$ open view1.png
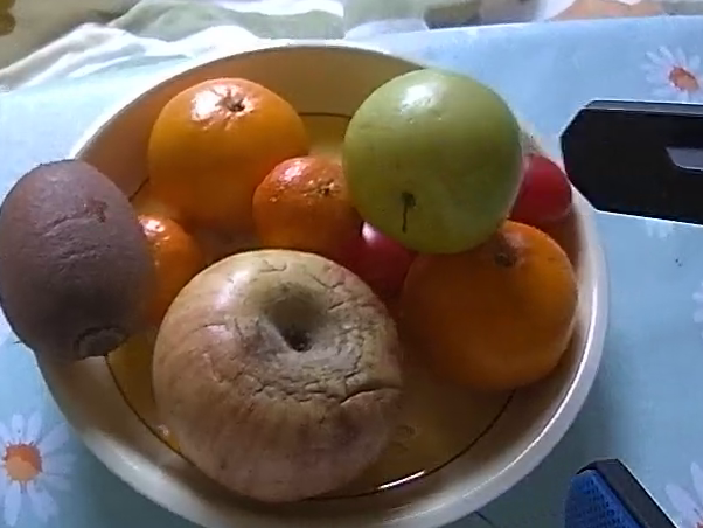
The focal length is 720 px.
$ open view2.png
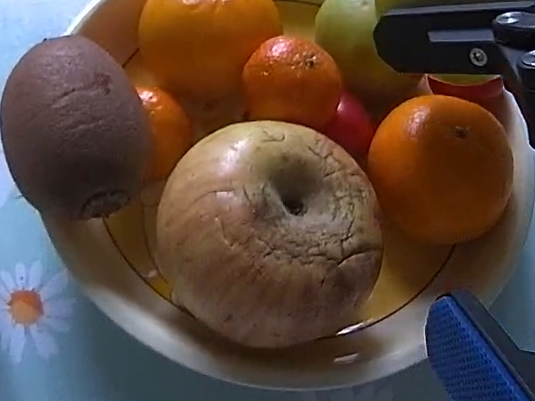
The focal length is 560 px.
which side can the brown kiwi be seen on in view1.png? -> Left.
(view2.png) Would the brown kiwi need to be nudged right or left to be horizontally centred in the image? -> Right.
